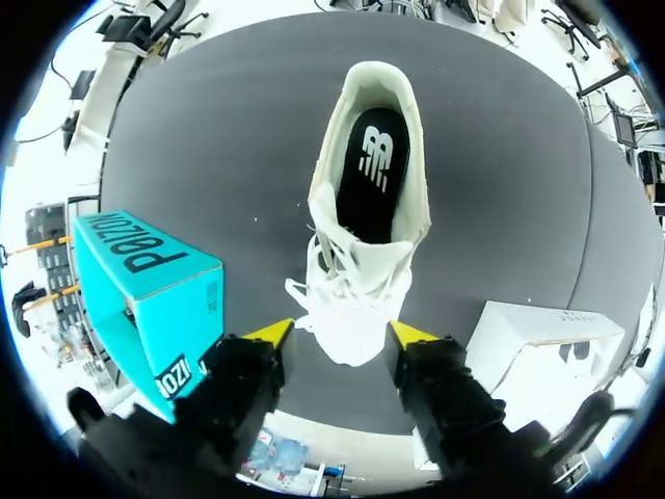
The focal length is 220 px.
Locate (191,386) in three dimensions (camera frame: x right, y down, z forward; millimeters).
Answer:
(-215, 209, 219)

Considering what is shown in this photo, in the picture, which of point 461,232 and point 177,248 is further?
point 177,248

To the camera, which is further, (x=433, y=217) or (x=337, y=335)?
(x=433, y=217)

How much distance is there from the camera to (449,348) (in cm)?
7.4

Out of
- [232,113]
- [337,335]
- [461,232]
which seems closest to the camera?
[337,335]

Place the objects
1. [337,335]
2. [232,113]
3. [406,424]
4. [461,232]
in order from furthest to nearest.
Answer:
1. [406,424]
2. [232,113]
3. [461,232]
4. [337,335]

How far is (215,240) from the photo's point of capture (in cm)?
28.2

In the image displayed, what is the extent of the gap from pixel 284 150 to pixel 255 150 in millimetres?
43

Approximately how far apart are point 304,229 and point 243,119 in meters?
0.180

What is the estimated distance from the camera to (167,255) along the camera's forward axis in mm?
238

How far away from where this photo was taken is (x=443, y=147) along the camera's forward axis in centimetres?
21.0

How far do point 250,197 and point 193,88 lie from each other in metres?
0.265

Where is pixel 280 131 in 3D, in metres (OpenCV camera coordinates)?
(-0.071, -0.141, 0.240)

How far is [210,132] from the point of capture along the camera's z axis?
0.848 ft

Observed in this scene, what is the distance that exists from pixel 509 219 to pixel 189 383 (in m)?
0.485

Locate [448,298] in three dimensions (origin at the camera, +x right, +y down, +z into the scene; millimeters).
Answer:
(135, 66, 236)

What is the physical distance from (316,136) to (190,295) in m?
0.244

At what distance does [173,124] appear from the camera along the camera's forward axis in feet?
0.891

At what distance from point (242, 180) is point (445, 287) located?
0.287 m

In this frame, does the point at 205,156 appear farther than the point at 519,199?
Yes

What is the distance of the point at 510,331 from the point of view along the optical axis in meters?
0.157

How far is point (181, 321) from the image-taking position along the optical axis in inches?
8.02

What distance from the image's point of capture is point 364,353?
208 millimetres
